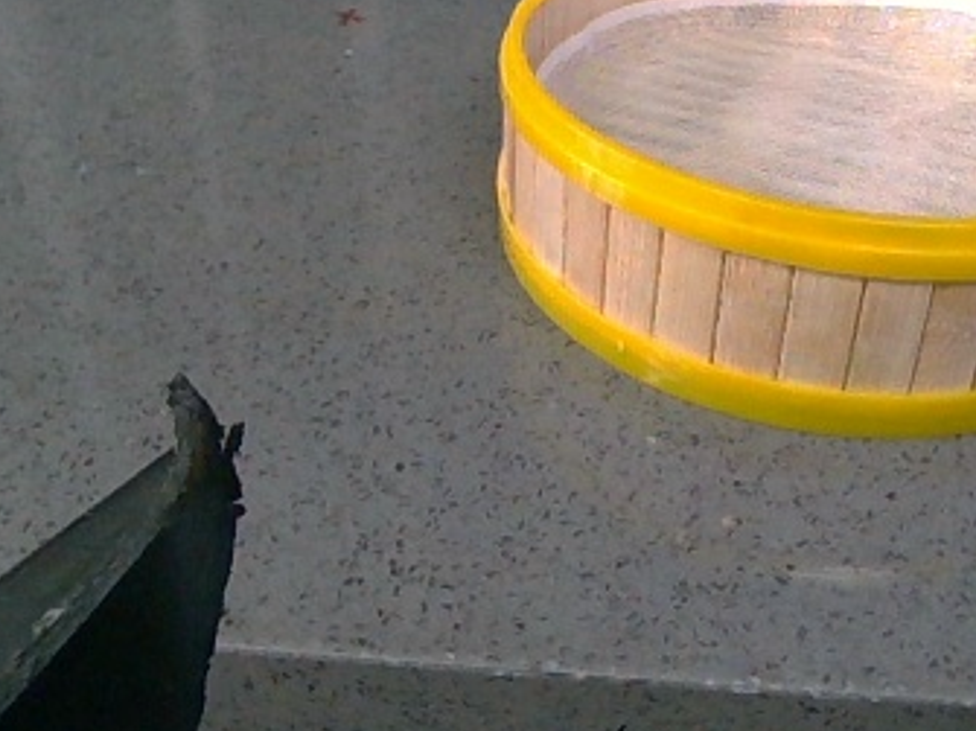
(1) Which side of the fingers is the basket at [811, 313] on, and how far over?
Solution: 4.4 cm to the right
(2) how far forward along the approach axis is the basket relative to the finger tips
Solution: approximately 16.6 cm
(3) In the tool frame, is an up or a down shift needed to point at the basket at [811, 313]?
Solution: down
